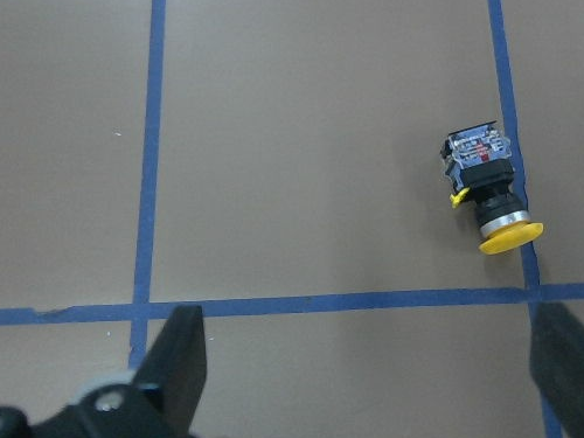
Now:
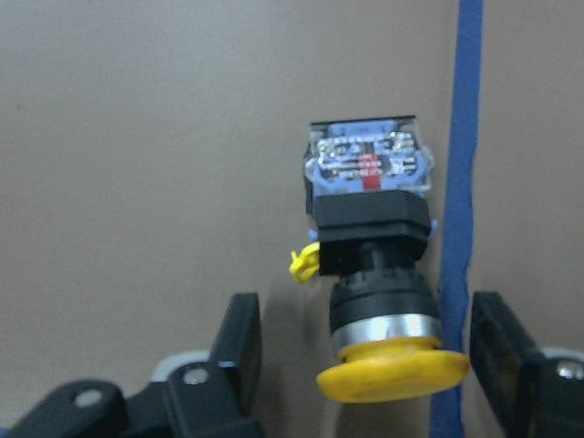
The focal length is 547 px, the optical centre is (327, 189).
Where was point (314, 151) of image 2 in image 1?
[453, 146]
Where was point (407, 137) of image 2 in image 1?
[495, 132]
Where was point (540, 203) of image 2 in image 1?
[553, 147]
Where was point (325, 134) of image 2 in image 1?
[456, 138]
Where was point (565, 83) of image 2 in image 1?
[556, 78]
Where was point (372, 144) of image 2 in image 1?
[480, 139]
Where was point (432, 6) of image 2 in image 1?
[478, 43]
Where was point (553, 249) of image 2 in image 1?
[563, 169]
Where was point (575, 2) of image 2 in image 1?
[554, 27]
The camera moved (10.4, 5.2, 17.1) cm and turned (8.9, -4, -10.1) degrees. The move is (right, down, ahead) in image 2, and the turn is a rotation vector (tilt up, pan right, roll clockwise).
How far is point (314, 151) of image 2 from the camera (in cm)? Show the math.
Same point in image 1: (453, 146)
Lens distortion: small
With the camera's turn undone = (453, 146) rotated by (-8.9, 4, 10.1) degrees = (492, 257)
Parallax in x = 492 - 314 = 178 px
Pixels from centre = 492 - 327 = 165 px
Depth = (focal length · move right - pixels from centre · move ahead) / parallax = (547 · 10.4 - 165 · 17.1) / 178 = (5688.8 - 2821.5) / 178 = 2867.3 / 178 = 16.1 cm
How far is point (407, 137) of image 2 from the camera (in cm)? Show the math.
Same point in image 1: (495, 132)
Lens distortion: small
With the camera's turn undone = (495, 132) rotated by (-8.9, 4, 10.1) degrees = (538, 251)
Parallax in x = 538 - 407 = 131 px
Pixels from centre = 538 - 327 = 211 px
Depth = (focal length · move right - pixels from centre · move ahead) / parallax = (547 · 10.4 - 211 · 17.1) / 131 = (5688.8 - 3608.1) / 131 = 2080.7 / 131 = 15.9 cm
